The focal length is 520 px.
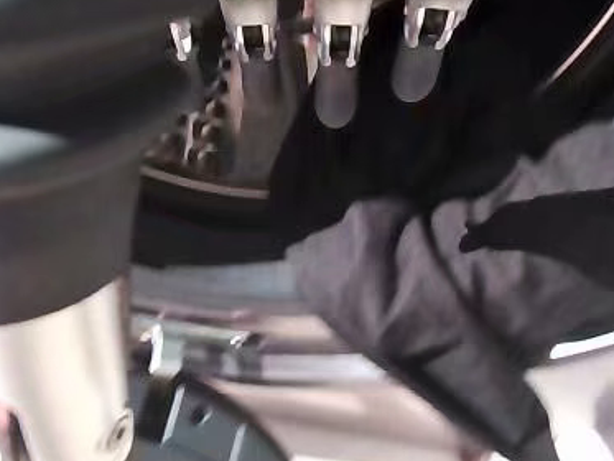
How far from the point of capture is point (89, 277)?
0.229 ft

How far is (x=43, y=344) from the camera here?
7.0cm

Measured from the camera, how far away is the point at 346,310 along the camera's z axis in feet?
0.802

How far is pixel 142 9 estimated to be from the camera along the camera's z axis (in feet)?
0.179

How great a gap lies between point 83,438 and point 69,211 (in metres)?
0.043

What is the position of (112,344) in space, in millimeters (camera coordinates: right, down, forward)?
(-31, 18, 82)

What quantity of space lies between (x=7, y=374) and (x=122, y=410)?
2.6 cm

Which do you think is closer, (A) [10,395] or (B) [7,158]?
(B) [7,158]

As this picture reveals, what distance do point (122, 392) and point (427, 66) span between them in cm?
12.4

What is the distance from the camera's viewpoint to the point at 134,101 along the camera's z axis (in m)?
0.061

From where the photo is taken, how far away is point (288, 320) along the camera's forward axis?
0.281 m

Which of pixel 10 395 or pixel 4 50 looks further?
pixel 10 395

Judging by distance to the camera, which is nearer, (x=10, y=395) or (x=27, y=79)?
(x=27, y=79)

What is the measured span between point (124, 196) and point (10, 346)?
2.5cm

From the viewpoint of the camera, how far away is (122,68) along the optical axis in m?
0.058

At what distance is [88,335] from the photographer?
7.5cm

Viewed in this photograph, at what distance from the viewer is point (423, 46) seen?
0.488ft

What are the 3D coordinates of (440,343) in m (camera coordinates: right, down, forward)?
(0.059, 0.050, 0.235)

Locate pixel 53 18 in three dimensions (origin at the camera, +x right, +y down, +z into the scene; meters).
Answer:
(-0.023, -0.019, 0.047)
